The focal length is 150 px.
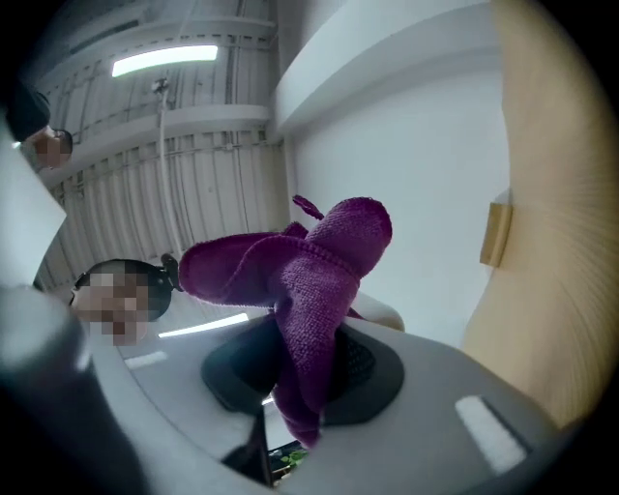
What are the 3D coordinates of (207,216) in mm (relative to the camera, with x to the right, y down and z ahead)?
(-1227, -329, 1573)

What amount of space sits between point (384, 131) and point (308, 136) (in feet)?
2.733

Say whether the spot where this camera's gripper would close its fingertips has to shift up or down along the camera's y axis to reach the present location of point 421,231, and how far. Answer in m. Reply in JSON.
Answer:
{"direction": "up", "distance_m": 0.114}

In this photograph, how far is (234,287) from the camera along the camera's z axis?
0.089m

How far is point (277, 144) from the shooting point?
170.2cm

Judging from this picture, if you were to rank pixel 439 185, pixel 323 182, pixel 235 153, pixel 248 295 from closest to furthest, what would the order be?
pixel 248 295 → pixel 439 185 → pixel 323 182 → pixel 235 153

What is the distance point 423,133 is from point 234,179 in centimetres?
186.3

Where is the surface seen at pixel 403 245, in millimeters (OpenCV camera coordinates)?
(563, 12, 774)

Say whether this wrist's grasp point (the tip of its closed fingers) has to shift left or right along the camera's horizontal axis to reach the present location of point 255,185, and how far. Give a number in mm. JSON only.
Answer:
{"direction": "left", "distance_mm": 669}

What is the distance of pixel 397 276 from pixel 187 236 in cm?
218.1

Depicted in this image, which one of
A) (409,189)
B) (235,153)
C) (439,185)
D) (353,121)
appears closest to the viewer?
(439,185)

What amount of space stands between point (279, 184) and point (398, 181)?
4.795ft

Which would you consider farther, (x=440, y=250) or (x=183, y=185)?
(x=183, y=185)

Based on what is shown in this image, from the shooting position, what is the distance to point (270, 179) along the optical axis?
1838 millimetres

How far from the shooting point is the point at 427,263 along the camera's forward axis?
659 mm

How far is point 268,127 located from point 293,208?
105.0cm

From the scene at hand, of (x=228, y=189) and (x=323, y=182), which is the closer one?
(x=323, y=182)

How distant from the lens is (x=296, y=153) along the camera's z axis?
59.39 inches

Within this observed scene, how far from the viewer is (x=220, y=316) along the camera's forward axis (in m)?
1.943

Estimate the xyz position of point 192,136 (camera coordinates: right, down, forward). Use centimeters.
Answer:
(-134.4, -124.2, 122.0)

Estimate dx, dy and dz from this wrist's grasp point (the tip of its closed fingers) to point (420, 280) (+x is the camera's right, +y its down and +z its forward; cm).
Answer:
(65.5, 16.6, 60.7)

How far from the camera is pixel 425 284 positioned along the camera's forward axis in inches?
27.07

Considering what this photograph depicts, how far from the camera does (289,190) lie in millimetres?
1639

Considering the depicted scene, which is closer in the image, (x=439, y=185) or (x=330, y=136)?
(x=439, y=185)

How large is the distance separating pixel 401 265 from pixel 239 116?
1990 millimetres

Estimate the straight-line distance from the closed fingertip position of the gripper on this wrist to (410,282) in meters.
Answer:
0.939

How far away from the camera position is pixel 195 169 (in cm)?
136.1
